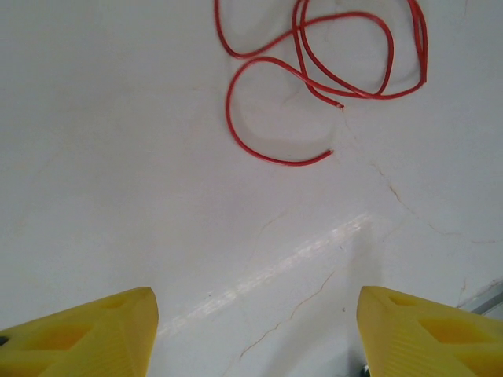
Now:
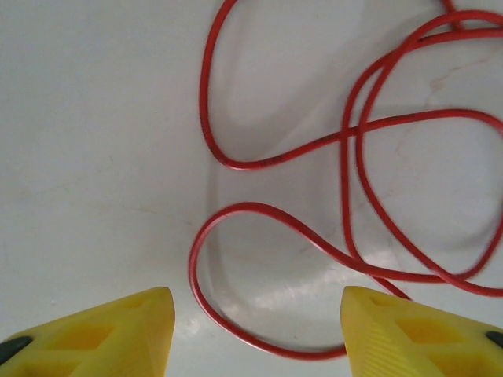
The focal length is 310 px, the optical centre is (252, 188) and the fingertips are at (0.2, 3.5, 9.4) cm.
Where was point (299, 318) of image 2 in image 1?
[290, 142]
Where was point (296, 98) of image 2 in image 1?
[266, 15]
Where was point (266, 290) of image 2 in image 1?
[269, 127]
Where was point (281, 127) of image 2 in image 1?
[261, 33]
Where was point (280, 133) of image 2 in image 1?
[260, 37]
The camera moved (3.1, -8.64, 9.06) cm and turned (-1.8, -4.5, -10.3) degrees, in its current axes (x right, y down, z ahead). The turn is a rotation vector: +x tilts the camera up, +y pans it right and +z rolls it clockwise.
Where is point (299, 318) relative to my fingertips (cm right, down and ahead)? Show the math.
Same point in image 1: (290, 142)
Lens distortion: small
Corrected for the turn = (290, 142) rotated by (1.8, 4.5, 10.3) degrees = (324, 141)
Parallax in y = 141 − 318 = -177 px
Pixels from centre = 141 − 188 = -47 px
Depth = (focal length × move down − pixels from centre × move ahead) ÷ parallax = (310 × (-8.64) − (-47) × 9.06) ÷ (-177) = (-2678.4 − (-425.82)) ÷ (-177) = -2252.58 ÷ (-177) = 12.7 cm
Right of the camera = (x − centre x) × depth ÷ focal length = (299 − 252) × 12.7 ÷ 310 = 1.9 cm
Down from the camera = (y − centre y) × depth ÷ focal length = (318 − 188) × 12.7 ÷ 310 = 5.3 cm
Offset = (right, down, depth) − fingertips = (1.9, 5.3, 12.7) − (0.2, 3.5, 9.4) = (1.7, 1.8, 3.3) cm
Would closing now pinch that exact spot? no
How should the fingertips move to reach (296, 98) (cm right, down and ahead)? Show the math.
Same point in image 1: (266, 15)
Lens distortion: small
Corrected for the turn = (266, 15) rotated by (1.8, 4.5, 10.3) degrees = (323, 8)
Parallax in y = 8 − 98 = -90 px
Pixels from centre = 8 − 188 = -180 px
Depth = (focal length × move down − pixels from centre × move ahead) ÷ parallax = (310 × (-8.64) − (-180) × 9.06) ÷ (-90) = (-2678.4 − (-1630.8)) ÷ (-90) = -1047.6 ÷ (-90) = 11.6 cm
Right of the camera = (x − centre x) × depth ÷ focal length = (296 − 252) × 11.6 ÷ 310 = 1.6 cm
Down from the camera = (y − centre y) × depth ÷ focal length = (98 − 188) × 11.6 ÷ 310 = -3.4 cm
Offset = (right, down, depth) − fingertips = (1.6, -3.4, 11.6) − (0.2, 3.5, 9.4) = (1.4, -6.9, 2.2) cm
Would closing now pinch that exact spot? no
